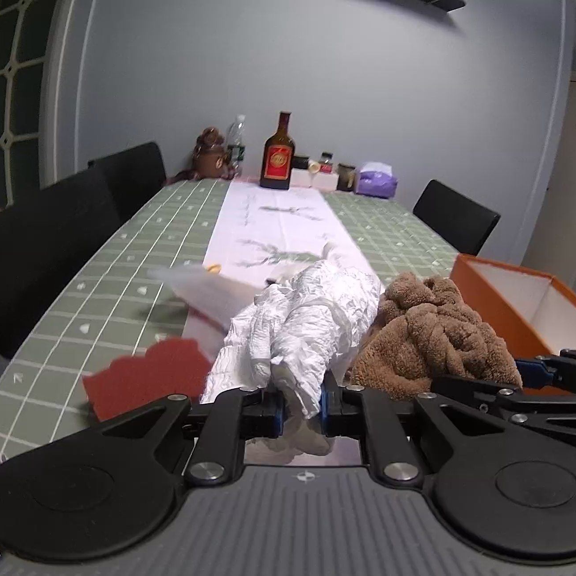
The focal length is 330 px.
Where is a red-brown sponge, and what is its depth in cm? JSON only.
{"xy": [174, 367], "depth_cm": 26.8}
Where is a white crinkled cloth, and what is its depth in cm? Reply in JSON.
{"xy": [304, 327], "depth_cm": 14.3}
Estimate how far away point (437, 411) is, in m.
0.085
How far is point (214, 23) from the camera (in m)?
0.821
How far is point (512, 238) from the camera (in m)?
1.443
